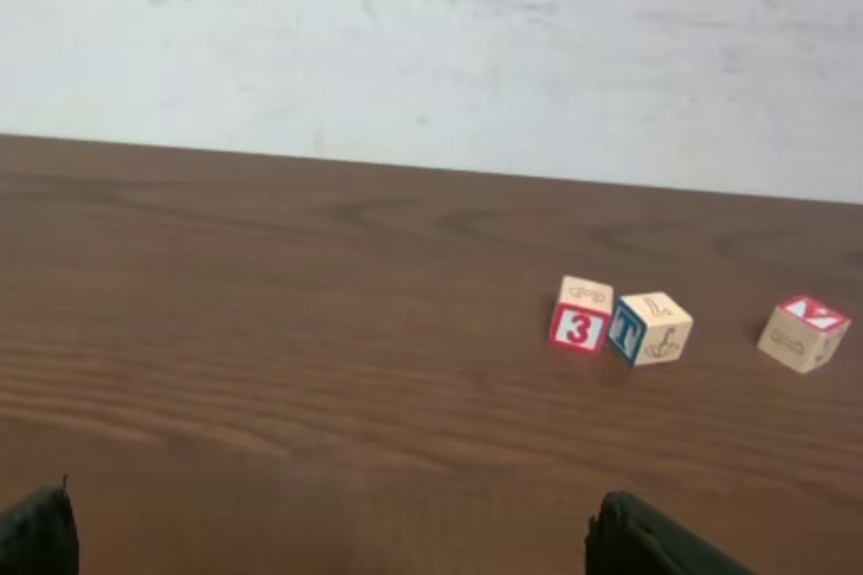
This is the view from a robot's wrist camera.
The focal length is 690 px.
lateral correction for the red-faced cube at (582, 294) (mm; count right as positive): 141
measured fingertip distance to the blue-sided block at (625, 326) (mm): 338
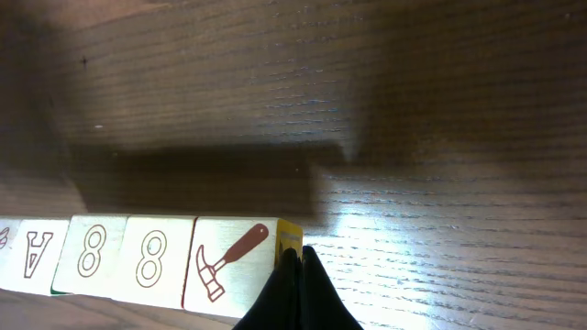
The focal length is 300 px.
lateral correction for the hammer at (258, 233) (mm; use signs: + is right): -10
